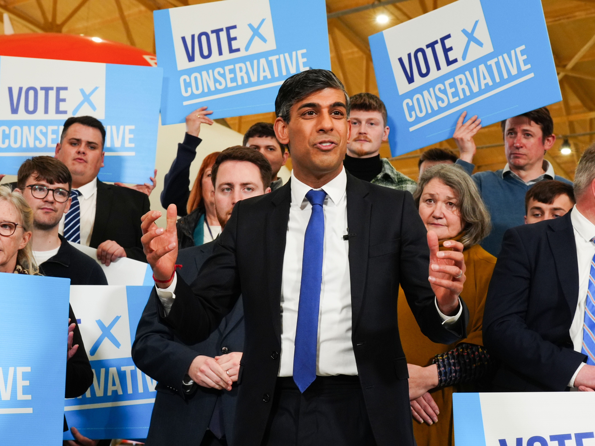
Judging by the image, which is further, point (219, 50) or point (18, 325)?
point (219, 50)

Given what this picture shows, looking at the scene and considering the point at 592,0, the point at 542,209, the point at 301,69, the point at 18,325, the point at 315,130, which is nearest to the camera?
the point at 315,130

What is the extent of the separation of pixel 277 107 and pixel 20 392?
1.25 m

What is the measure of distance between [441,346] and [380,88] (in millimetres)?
1724

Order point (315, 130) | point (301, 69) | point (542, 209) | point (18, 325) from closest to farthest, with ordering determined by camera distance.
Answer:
1. point (315, 130)
2. point (18, 325)
3. point (542, 209)
4. point (301, 69)

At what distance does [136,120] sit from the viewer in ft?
12.7

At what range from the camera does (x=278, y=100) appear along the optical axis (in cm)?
189

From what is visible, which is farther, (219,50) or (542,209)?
(219,50)

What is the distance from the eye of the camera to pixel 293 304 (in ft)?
5.50

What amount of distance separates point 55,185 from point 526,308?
223cm

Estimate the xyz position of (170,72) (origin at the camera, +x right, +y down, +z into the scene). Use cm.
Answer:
(-76, -91, 391)

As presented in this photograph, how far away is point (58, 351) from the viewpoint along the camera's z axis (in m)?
2.23

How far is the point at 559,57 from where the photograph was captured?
41.9 ft

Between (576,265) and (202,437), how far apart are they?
4.73 ft

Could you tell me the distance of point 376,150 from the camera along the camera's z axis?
11.8 ft

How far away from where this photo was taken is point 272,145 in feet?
13.1

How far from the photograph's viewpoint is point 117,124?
12.7 feet

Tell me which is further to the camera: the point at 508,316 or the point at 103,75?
the point at 103,75

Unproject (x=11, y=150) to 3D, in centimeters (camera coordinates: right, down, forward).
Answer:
(-165, -42, 377)

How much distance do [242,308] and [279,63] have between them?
193cm

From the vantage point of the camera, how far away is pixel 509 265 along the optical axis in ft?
7.79

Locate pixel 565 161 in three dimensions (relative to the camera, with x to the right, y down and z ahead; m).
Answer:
(7.04, -1.63, 16.94)

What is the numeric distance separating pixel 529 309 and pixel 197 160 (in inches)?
238
